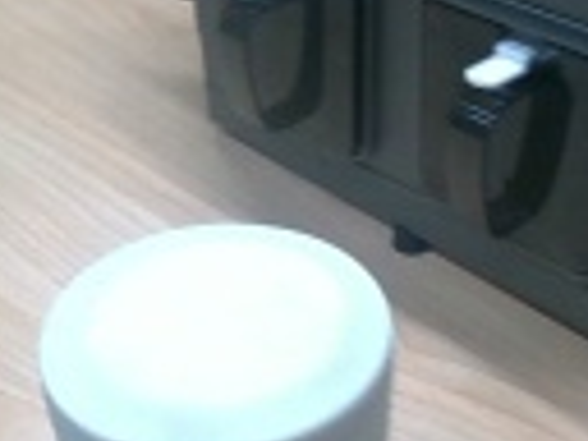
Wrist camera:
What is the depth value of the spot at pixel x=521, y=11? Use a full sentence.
Measured from the camera, the spot at pixel x=521, y=11 is 30.8cm away.

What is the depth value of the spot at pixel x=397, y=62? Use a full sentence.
From where the picture was taken, the spot at pixel x=397, y=62 is about 36.5cm away.

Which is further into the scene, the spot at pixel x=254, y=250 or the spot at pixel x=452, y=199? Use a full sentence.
From the camera's viewpoint, the farther of the spot at pixel x=254, y=250 and the spot at pixel x=452, y=199 is the spot at pixel x=452, y=199.

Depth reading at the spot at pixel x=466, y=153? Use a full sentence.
The distance from the camera to the spot at pixel x=466, y=153 is 32.1cm.

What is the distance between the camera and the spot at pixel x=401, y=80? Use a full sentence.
Along the camera's viewing axis, the spot at pixel x=401, y=80 is 36.6cm out.

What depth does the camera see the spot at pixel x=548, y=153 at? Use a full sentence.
From the viewpoint of this photo, the spot at pixel x=548, y=153 is 31.9cm away.

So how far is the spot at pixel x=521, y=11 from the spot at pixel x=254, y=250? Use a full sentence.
Taking depth into account, the spot at pixel x=521, y=11 and the spot at pixel x=254, y=250 are 16.3cm apart.

